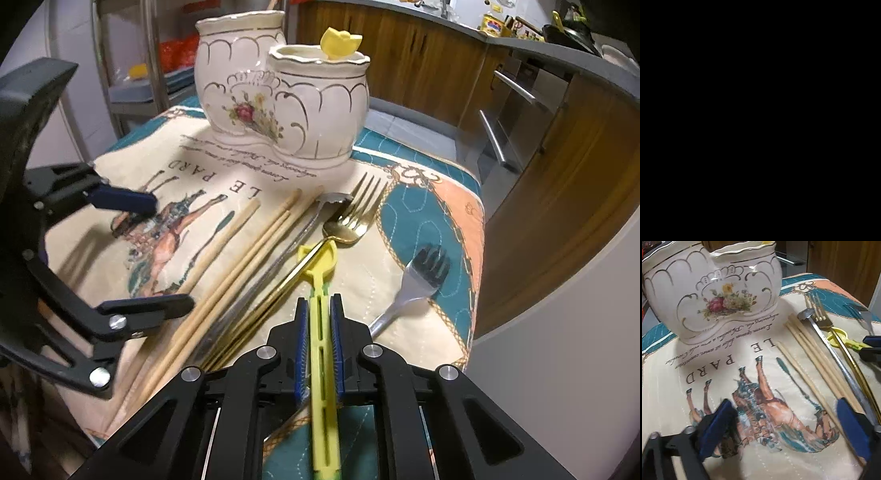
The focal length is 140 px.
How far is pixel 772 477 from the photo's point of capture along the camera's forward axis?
81 millimetres

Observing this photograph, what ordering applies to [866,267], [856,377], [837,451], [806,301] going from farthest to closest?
1. [866,267]
2. [806,301]
3. [856,377]
4. [837,451]

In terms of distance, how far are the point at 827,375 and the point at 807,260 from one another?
66.6 centimetres

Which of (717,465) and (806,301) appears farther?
(806,301)

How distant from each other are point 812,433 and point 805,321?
0.433 ft

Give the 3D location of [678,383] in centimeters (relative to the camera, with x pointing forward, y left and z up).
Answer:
(14.5, 9.8, -2.6)

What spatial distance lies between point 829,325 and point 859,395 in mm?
97

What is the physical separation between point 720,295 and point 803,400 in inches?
5.41

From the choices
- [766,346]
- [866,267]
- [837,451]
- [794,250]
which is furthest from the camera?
[794,250]

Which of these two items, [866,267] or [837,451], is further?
[866,267]

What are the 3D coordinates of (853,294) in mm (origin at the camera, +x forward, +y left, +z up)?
(406, -330, 251)

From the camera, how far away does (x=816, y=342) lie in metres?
0.15

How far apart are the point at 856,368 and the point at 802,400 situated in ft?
0.22

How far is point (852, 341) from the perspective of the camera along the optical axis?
0.439 ft

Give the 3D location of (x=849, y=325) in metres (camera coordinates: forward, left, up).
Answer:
(0.160, -0.115, 0.048)

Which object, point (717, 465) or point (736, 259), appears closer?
point (717, 465)

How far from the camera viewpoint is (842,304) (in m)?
0.19

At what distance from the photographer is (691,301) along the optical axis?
126 millimetres

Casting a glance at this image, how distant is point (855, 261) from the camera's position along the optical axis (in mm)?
316

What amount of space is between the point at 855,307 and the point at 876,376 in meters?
0.13

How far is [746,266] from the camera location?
0.12 meters

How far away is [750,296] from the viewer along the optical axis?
149mm

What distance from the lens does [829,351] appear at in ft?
0.46
